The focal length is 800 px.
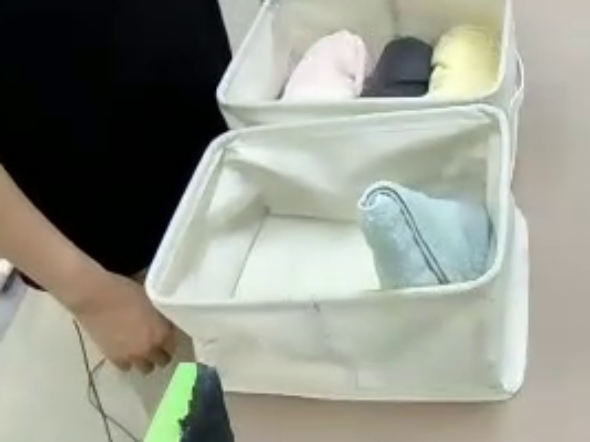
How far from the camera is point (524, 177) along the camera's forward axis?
78.9 cm

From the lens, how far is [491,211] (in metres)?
0.62

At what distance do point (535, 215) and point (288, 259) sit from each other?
24.3 cm

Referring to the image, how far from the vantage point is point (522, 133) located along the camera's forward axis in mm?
837

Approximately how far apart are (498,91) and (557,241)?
153 millimetres

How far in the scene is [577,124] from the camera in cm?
82.9

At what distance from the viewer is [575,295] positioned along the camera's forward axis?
0.67m

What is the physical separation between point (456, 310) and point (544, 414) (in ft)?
0.44

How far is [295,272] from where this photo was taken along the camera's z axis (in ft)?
2.49

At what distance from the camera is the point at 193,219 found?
717 millimetres

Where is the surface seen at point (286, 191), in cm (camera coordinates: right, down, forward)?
(-0.9, -2.9, 77.5)

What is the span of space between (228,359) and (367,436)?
128 millimetres

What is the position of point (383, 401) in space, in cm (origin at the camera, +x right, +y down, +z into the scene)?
(6.9, 14.8, 64.2)

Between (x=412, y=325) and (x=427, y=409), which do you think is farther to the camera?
(x=427, y=409)

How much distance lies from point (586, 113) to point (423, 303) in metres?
0.41

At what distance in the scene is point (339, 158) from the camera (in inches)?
28.86

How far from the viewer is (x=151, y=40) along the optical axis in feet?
2.57

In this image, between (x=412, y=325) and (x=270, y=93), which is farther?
(x=270, y=93)

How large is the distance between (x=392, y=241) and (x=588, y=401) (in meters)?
0.22

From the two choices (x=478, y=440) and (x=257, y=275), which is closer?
(x=478, y=440)

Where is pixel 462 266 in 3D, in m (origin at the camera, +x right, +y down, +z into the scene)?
(0.123, 0.034, 0.580)

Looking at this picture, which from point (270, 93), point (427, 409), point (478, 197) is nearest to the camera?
point (427, 409)

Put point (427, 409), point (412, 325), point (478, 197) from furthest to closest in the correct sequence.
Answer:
point (478, 197), point (427, 409), point (412, 325)
